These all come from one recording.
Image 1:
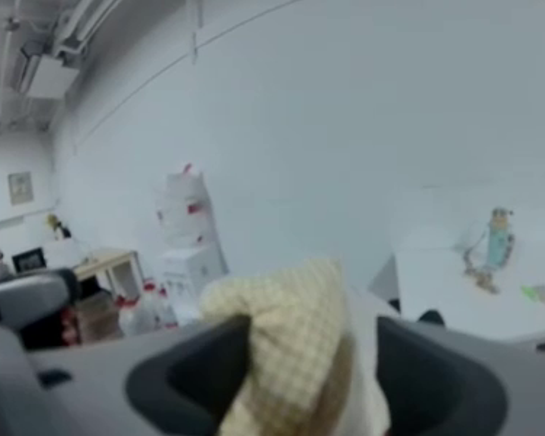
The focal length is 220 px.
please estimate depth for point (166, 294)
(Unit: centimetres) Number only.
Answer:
162.5
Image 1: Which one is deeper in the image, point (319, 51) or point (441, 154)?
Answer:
point (319, 51)
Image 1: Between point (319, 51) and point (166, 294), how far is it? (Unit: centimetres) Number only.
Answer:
189.8
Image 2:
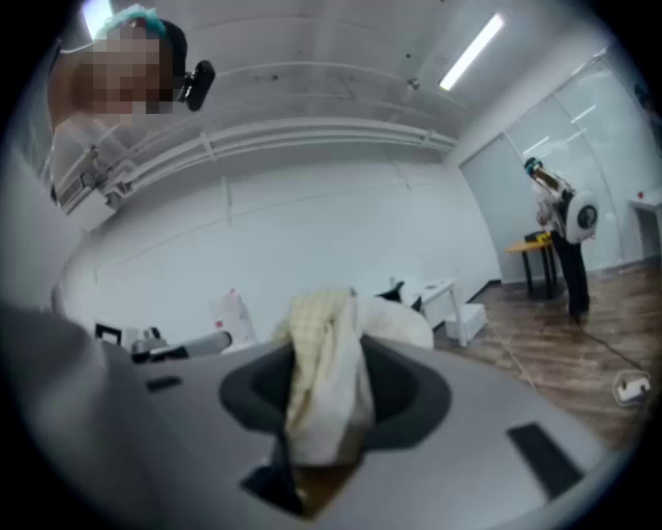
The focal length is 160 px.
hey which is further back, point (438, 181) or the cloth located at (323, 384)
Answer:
point (438, 181)
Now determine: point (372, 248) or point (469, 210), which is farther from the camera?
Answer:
point (469, 210)
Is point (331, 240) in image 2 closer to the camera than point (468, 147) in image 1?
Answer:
no
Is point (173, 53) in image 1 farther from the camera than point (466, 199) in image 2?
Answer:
no
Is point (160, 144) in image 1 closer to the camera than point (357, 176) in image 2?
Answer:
yes
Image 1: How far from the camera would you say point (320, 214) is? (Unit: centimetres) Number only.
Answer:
109.2
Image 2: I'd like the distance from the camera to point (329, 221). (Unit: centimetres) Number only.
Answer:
178.0
